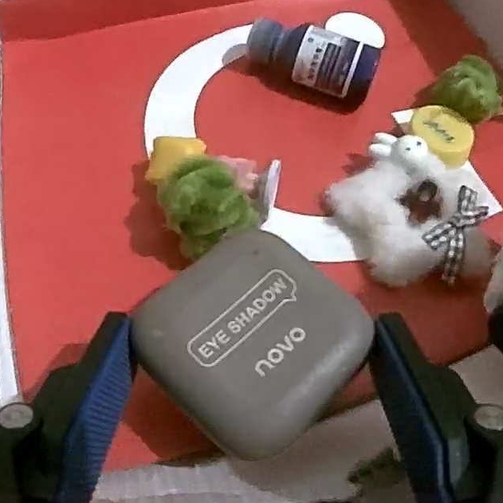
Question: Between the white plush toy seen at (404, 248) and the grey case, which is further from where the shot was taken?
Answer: the white plush toy

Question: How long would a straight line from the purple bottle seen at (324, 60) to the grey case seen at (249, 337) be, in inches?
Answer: about 5 inches

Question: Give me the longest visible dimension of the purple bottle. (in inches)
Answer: about 2 inches

